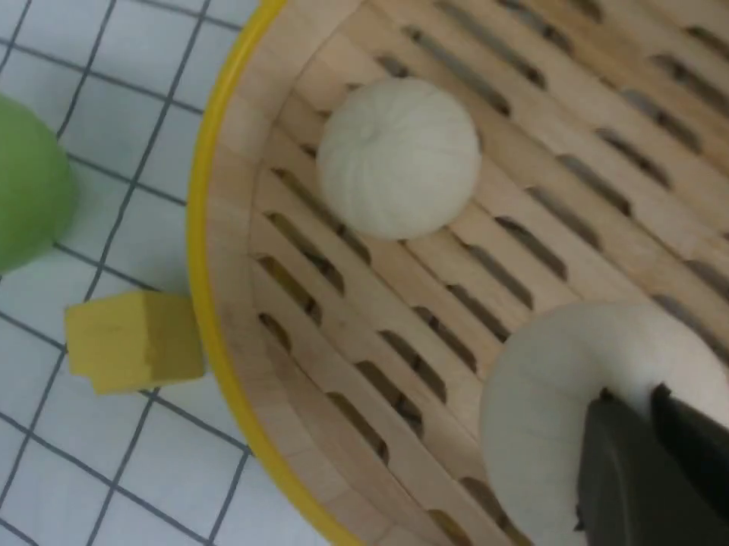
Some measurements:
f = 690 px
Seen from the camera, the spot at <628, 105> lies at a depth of 228 mm.
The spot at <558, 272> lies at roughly 232 mm from the camera.
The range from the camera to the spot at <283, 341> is 249 mm.
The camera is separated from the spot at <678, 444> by 95 mm.
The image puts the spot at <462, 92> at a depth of 243 mm.
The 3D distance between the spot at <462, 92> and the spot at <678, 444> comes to 172 mm.
